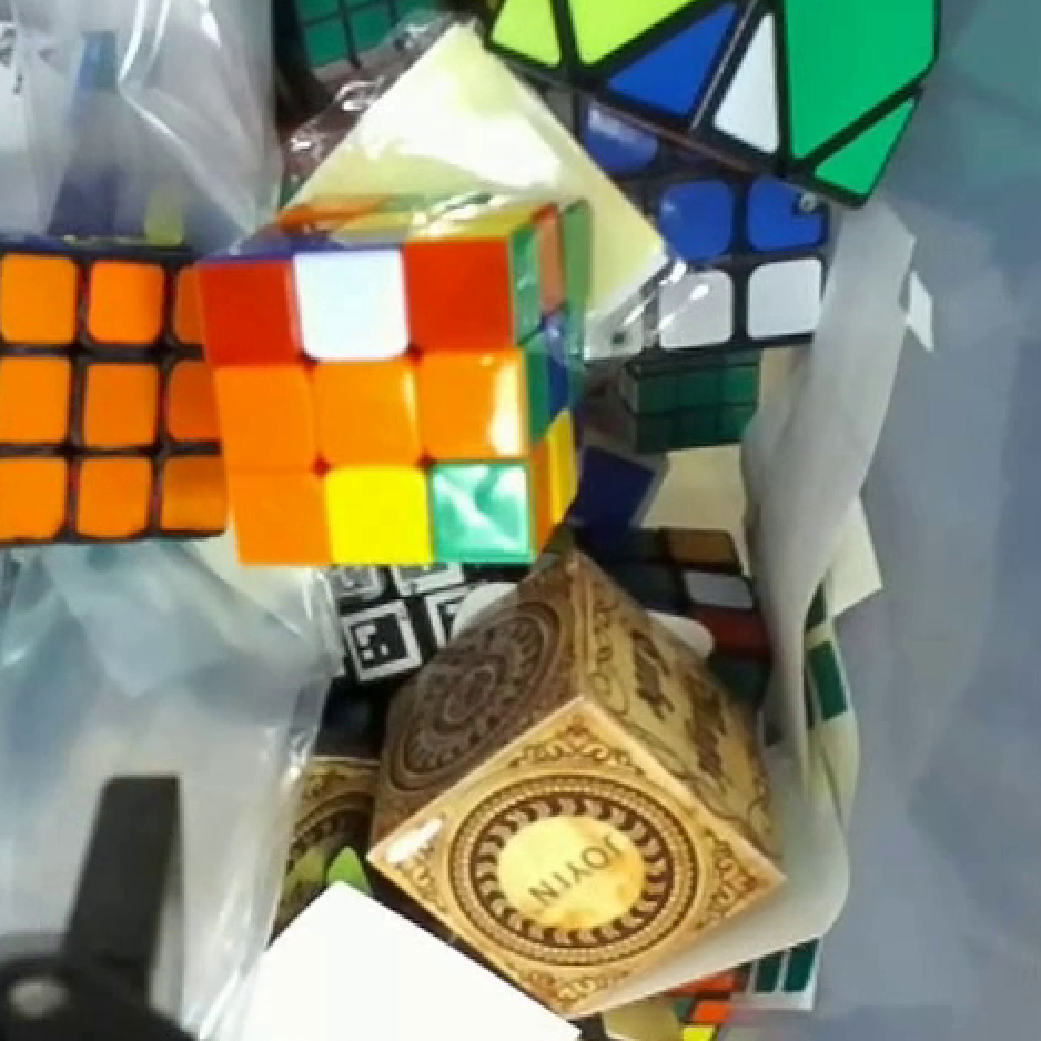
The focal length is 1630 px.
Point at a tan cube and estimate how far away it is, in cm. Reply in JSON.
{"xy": [578, 840], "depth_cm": 31.2}
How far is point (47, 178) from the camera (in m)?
0.338
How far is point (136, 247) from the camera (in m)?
0.318
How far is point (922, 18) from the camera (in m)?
0.287
